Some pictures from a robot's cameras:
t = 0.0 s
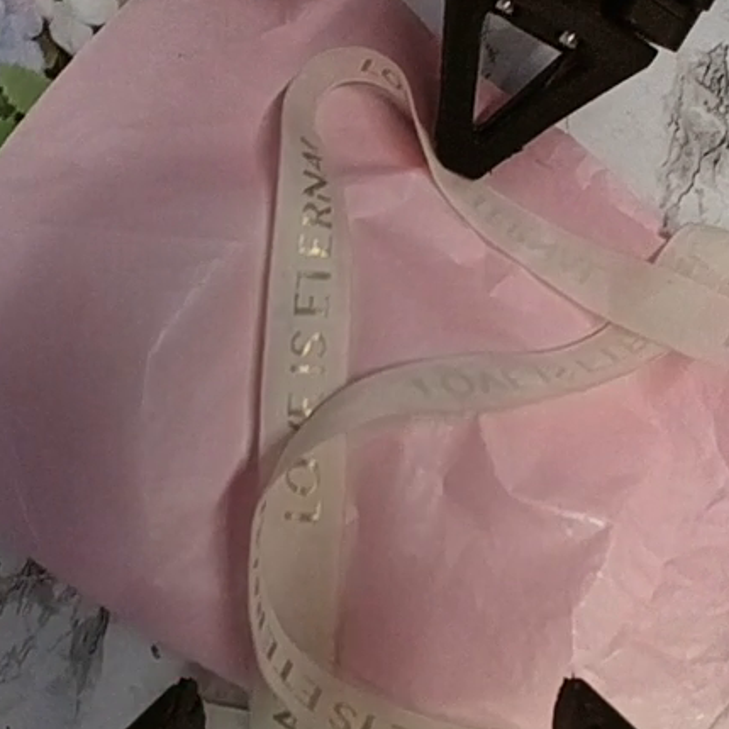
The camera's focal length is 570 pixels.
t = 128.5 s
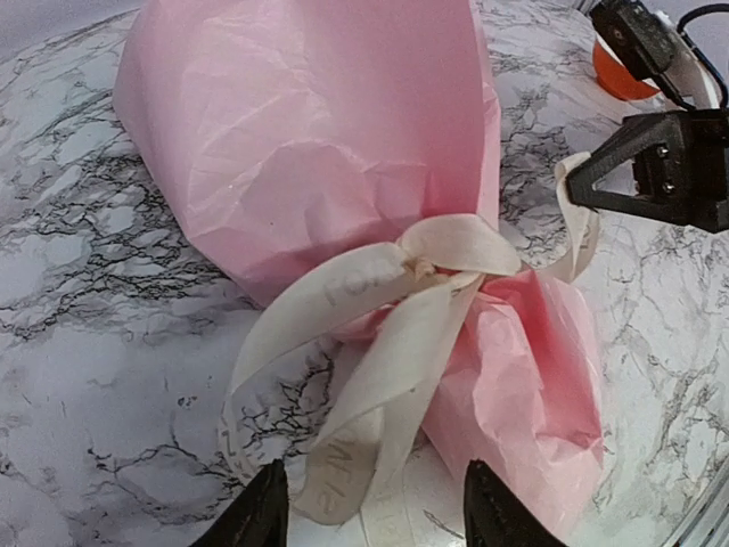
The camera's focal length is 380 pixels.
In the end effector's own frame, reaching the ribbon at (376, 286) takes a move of 0.001 meters right, 0.019 meters up and 0.080 meters forward.
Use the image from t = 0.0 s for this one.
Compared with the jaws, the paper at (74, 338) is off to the left.
